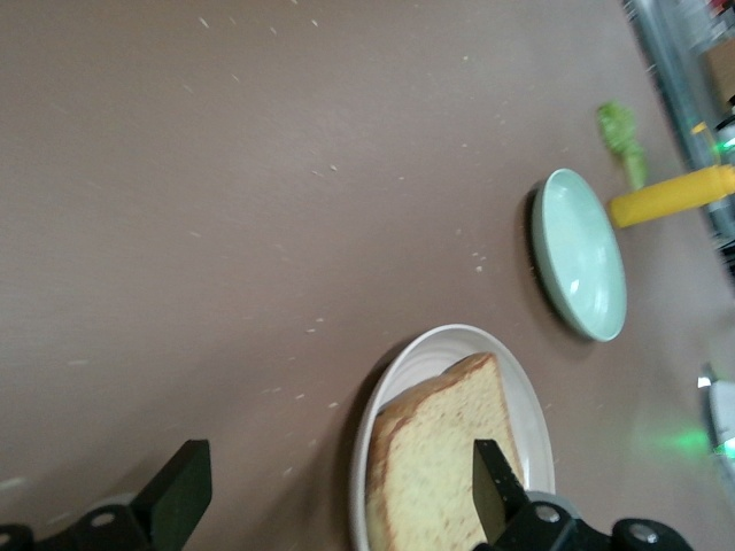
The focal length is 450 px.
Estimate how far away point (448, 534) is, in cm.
27.2
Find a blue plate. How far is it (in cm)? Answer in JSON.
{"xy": [575, 246], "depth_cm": 53.4}
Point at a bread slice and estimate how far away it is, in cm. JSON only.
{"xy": [419, 507], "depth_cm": 26.2}
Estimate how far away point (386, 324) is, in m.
0.312
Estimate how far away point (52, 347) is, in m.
0.183
